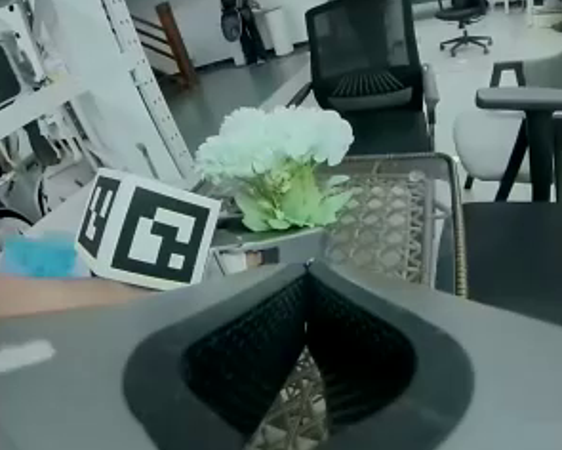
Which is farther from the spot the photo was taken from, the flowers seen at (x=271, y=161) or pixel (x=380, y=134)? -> pixel (x=380, y=134)
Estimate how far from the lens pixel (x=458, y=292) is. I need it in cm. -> 35.0 cm
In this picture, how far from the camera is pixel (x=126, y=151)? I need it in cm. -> 114.3 cm
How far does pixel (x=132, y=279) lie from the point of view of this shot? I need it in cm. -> 17.4 cm
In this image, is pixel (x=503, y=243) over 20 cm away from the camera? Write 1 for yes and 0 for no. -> 1
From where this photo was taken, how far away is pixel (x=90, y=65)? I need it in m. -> 0.938 m
